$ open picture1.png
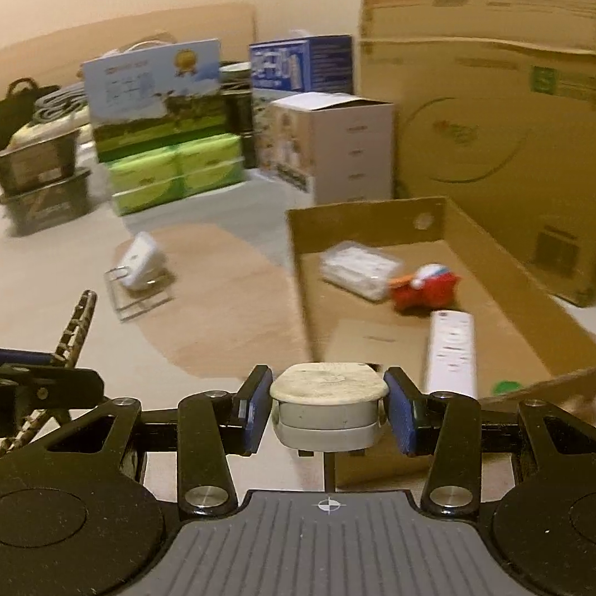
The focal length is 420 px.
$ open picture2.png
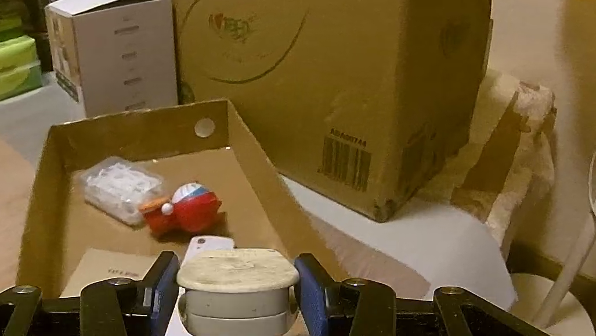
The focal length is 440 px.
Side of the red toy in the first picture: right.
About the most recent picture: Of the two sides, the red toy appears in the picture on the left.
